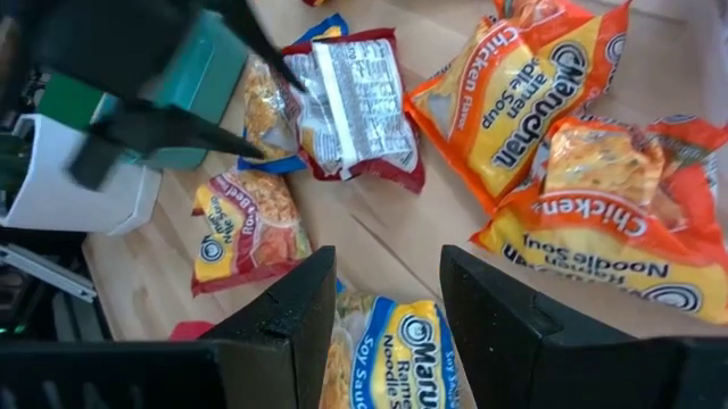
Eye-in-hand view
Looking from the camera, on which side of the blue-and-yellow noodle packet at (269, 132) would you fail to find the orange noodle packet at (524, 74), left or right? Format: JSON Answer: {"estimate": "left"}
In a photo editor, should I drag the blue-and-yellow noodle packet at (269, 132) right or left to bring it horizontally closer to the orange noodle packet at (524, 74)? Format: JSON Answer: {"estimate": "right"}
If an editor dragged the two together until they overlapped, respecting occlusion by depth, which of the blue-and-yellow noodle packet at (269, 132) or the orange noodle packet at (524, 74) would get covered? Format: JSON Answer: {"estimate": "the blue-and-yellow noodle packet"}
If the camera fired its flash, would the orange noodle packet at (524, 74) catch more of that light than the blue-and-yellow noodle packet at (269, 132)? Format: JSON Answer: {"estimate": "yes"}
